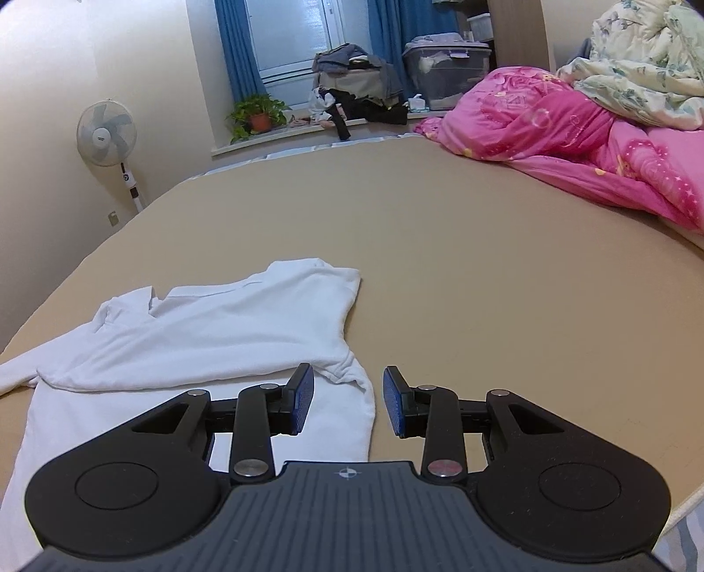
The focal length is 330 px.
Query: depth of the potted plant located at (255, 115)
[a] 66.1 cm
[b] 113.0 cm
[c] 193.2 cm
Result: c
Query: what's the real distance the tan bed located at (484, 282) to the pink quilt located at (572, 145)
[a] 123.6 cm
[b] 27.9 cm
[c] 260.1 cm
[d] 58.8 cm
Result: d
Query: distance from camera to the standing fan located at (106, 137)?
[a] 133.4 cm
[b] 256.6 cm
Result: a
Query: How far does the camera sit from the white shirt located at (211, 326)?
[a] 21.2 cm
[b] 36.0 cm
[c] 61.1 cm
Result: b
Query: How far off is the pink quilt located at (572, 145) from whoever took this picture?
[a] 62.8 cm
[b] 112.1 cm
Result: a
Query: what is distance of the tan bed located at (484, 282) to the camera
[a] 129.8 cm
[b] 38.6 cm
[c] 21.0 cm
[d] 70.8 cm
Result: b
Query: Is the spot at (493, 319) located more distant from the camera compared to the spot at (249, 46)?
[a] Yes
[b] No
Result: b
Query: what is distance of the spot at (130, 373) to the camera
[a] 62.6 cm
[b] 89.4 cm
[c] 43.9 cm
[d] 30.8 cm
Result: d
